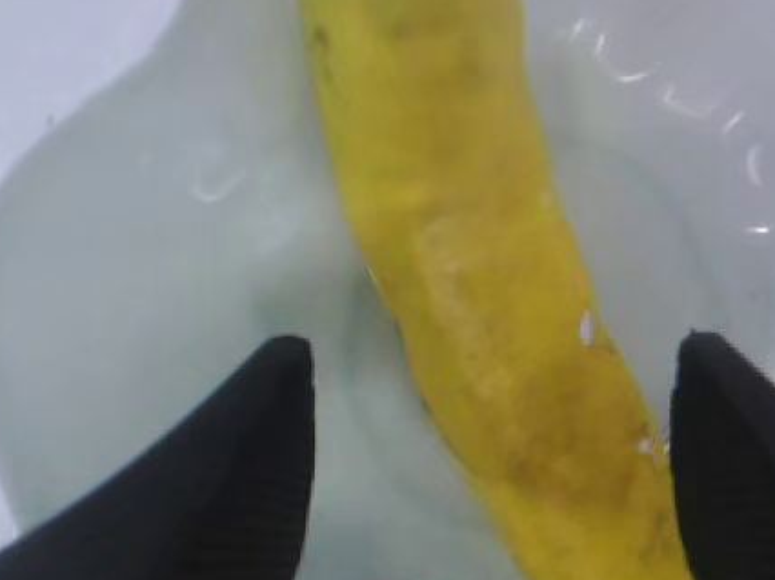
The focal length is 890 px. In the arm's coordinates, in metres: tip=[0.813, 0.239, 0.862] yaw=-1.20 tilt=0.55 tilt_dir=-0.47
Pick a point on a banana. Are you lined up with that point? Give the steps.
Banana: at (399, 148)
Where the gripper would land: (349, 311)
Error right in the image ≈ -0.003 m
Error up in the image ≈ 0.033 m
Image right, in the arm's axes = (cos(yaw), sin(yaw)) = (cos(-1.20), sin(-1.20)) = (0.362, -0.932)
Image up, in the arm's axes = (-sin(yaw), cos(yaw)) = (0.932, 0.362)
Move = error right × image right + error up × image up = -0.003 × (0.362, -0.932) + 0.033 × (0.932, 0.362) = (0.030, 0.015) m
Target = tip + move = (0.813, 0.239) + (0.030, 0.015) = (0.843, 0.254) m
Length of the move = √(0.030² + 0.015²) = 0.034 m
Lined up (within 0.02 m)? 0.034 ≥ 0.02, so no
